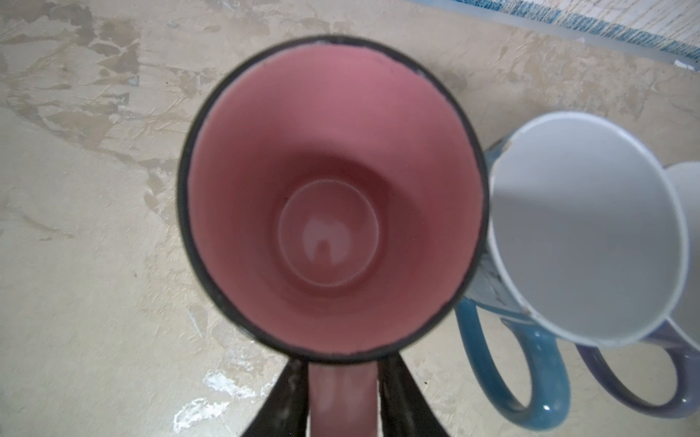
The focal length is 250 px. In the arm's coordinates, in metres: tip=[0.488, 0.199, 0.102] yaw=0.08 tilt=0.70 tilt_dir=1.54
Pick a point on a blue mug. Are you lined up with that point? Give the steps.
Blue mug: pixel (567, 202)
Spot straight below the gripper: (343, 355)
Offset right in the picture ≈ 0.117 m
Offset up in the picture ≈ 0.062 m
Picture right, in the arm's axes = (cos(yaw), sin(yaw)) = (cos(0.08), sin(0.08)) = (0.997, 0.080)
Picture up, in the arm's axes = (-sin(yaw), cos(yaw)) = (-0.080, 0.997)
Move = offset right × picture right + offset up × picture up = 0.117 × (0.997, 0.080) + 0.062 × (-0.080, 0.997) = (0.112, 0.071) m
Goal = tip + move = (0.488, 0.199) + (0.112, 0.071) = (0.600, 0.270) m
Length of the move = √(0.112² + 0.071²) = 0.133 m
Lined up (within 0.02 m)? 0.133 ≥ 0.02, so no
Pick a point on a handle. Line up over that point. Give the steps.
Handle: pixel (543, 414)
Spot straight below the gripper: (343, 355)
Offset right in the picture ≈ 0.078 m
Offset up in the picture ≈ -0.021 m
Picture right, in the arm's axes = (cos(yaw), sin(yaw)) = (cos(0.08), sin(0.08)) = (0.997, 0.080)
Picture up, in the arm's axes = (-sin(yaw), cos(yaw)) = (-0.080, 0.997)
Move = offset right × picture right + offset up × picture up = 0.078 × (0.997, 0.080) + (-0.021) × (-0.080, 0.997) = (0.079, -0.015) m
Goal = tip + move = (0.488, 0.199) + (0.079, -0.015) = (0.567, 0.184) m
Length of the move = √(0.079² + (-0.015)²) = 0.080 m
Lined up before the move (within 0.02 m)? 0.080 ≥ 0.02, so no
